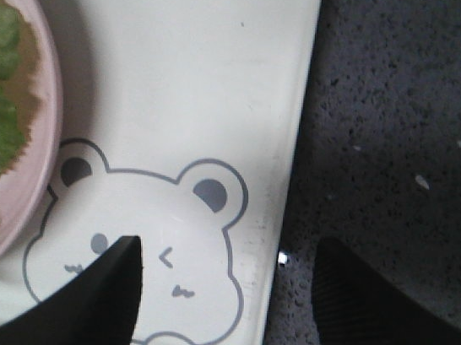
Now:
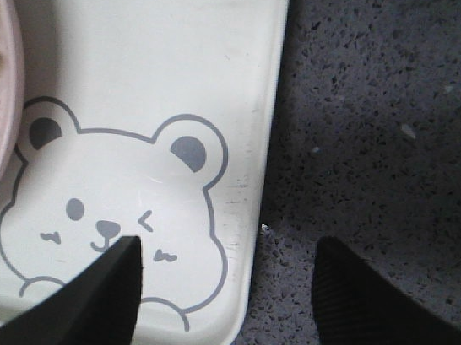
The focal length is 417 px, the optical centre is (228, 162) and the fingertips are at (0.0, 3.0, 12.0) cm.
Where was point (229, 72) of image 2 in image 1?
[251, 121]
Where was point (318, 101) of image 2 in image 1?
[335, 151]
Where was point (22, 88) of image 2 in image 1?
[59, 131]
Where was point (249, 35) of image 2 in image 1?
[272, 88]
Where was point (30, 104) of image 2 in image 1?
[64, 144]
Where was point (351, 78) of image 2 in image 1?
[367, 131]
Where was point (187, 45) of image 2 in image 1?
[213, 96]
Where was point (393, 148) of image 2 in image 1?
[408, 198]
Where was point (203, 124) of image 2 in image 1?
[225, 168]
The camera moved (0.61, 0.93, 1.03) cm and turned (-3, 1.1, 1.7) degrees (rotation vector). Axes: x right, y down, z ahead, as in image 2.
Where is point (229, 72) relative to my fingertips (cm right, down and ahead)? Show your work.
Same point in image 1: (251, 121)
Lens distortion: small
With the camera's turn undone = (251, 121) rotated by (3, -1.1, -1.7) degrees = (242, 98)
Parallax in y = 98 - 72 = 26 px
Pixels from centre = 98 - 162 = -64 px
Depth = (focal length · move down - pixels from centre · move ahead) / parallax = (417 · 0.93 - (-64) · 1.03) / 26 = (387.81 - (-65.92)) / 26 = 453.73 / 26 = 17.5 cm
Right of the camera = (x - centre x) · depth / focal length = (229 - 228) · 17.5 / 417 = 0.0 cm
Down from the camera = (y - centre y) · depth / focal length = (72 - 162) · 17.5 / 417 = -3.8 cm
From the fingertips = (right, down, depth) - fingertips = (0.0, -3.8, 17.5) - (0.0, 3.0, 12.0) = (0.0, -6.8, 5.5) cm
Between the fingers? no
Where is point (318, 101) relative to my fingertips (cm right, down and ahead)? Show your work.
Same point in image 1: (335, 151)
Lens distortion: small
With the camera's turn undone = (335, 151) rotated by (3, -1.1, -1.7) degrees = (326, 126)
Parallax in y = 126 - 101 = 25 px
Pixels from centre = 126 - 162 = -36 px
Depth = (focal length · move down - pixels from centre · move ahead) / parallax = (417 · 0.93 - (-36) · 1.03) / 25 = (387.81 - (-37.08)) / 25 = 424.89 / 25 = 17.0 cm
Right of the camera = (x - centre x) · depth / focal length = (318 - 228) · 17.0 / 417 = 3.7 cm
Down from the camera = (y - centre y) · depth / focal length = (101 - 162) · 17.0 / 417 = -2.5 cm
From the fingertips = (right, down, depth) - fingertips = (3.7, -2.5, 17.0) - (0.0, 3.0, 12.0) = (3.7, -5.5, 5.0) cm
Between the fingers? no
